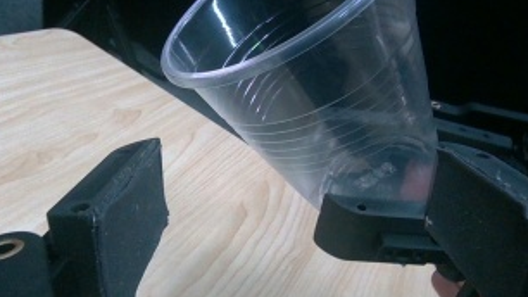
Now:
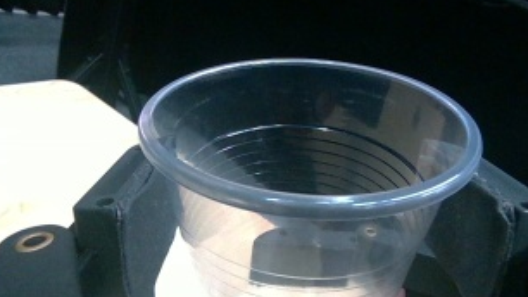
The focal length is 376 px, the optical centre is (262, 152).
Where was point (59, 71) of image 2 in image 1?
[45, 20]
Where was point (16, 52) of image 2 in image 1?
out of view
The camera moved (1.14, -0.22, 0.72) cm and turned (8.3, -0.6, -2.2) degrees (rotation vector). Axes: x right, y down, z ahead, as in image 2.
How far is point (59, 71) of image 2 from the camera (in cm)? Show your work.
Same point in image 1: (45, 20)
Lens distortion: small
With the camera's turn undone = (45, 20) rotated by (-8.3, 0.6, 2.2) degrees = (63, 72)
Shift in x = 63 - 59 = 4 px, too small to triangulate
Depth by eye: about 138.7 cm
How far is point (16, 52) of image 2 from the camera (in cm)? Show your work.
Same point in image 1: out of view, so can't triangulate
Depth by eye: about 177.9 cm
